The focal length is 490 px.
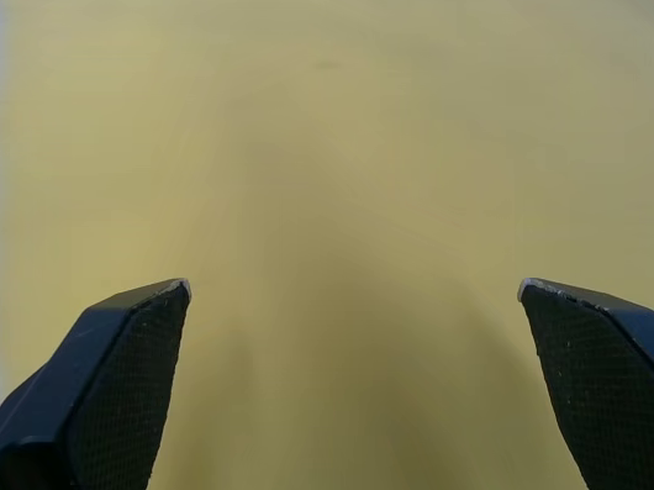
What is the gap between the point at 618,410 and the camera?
7.1 cm

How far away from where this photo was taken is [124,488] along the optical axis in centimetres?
6.9

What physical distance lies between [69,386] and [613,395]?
0.076 meters

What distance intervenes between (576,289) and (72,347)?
85 mm

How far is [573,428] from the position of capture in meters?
0.083

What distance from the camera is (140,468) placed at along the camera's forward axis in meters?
0.075

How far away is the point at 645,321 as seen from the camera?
7.3 centimetres

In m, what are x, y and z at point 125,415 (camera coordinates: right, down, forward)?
(-0.029, 0.025, 0.069)

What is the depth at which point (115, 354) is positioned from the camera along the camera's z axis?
2.55 inches

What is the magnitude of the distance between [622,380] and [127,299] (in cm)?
7.8

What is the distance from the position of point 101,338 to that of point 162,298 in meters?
0.020

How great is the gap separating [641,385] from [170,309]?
0.251 feet

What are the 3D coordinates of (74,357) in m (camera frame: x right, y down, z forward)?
(-0.034, 0.015, 0.063)

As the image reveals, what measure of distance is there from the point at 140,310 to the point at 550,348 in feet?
0.242

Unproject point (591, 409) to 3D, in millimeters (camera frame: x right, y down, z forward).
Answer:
(43, 26, 78)

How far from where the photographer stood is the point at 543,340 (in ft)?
0.310

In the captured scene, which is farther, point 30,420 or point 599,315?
point 599,315

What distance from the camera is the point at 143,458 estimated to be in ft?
0.251

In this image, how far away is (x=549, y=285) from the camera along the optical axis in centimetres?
9.4

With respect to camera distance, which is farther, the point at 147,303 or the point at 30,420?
the point at 147,303
